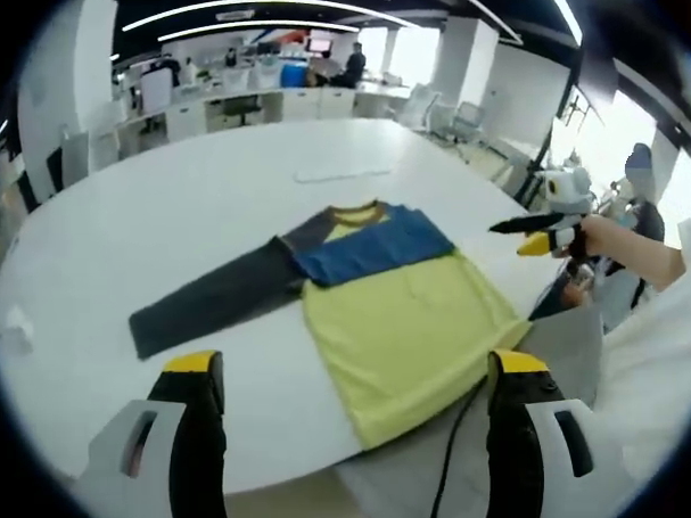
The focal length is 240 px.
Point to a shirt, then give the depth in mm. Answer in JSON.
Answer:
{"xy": [406, 327], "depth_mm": 349}

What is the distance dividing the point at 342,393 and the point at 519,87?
17.913 feet

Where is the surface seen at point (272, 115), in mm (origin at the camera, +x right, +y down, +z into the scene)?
(-862, -1652, 2360)

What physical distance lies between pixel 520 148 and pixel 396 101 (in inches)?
64.01

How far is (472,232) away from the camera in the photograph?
21.50 inches

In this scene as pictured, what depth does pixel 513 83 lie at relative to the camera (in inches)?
113.65

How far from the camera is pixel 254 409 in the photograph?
0.24m

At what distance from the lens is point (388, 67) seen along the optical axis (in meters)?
5.01

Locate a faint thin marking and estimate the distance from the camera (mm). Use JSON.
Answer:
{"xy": [342, 174], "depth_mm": 658}

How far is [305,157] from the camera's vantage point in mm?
716

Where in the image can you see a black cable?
[449, 452]

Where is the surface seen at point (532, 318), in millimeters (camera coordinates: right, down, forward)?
(382, 126, 377)

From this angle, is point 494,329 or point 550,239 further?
point 494,329

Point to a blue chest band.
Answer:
(372, 249)

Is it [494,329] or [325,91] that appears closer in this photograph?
[494,329]

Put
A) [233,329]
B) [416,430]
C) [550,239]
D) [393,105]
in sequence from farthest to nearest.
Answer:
[393,105] > [233,329] > [416,430] > [550,239]

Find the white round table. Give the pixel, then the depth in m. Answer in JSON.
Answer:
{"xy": [184, 202], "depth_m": 0.499}

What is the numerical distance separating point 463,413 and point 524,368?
0.26 meters

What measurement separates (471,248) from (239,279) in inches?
19.09

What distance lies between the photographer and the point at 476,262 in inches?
18.58

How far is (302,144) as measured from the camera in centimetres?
80.2

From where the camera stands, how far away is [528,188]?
2.775 ft
